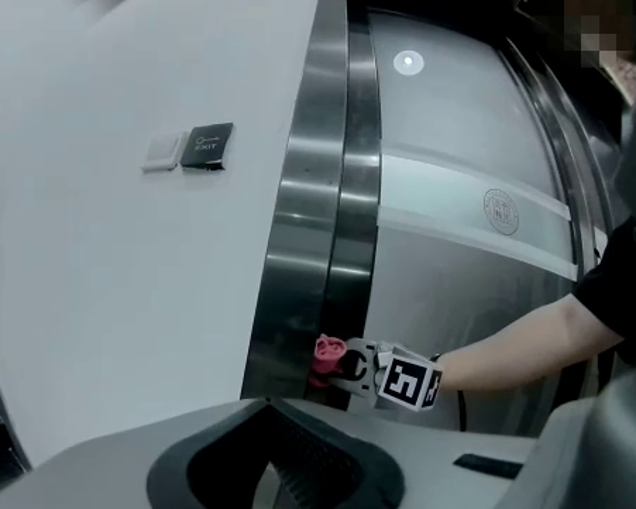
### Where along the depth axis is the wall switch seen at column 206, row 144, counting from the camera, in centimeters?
32.2cm

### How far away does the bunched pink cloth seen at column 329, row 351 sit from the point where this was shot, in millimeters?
345mm

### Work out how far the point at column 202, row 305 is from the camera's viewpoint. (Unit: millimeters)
272mm

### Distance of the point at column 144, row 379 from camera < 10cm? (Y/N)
N

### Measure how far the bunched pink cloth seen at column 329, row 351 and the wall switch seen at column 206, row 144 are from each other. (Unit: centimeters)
42.0cm

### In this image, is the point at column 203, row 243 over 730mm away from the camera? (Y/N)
N

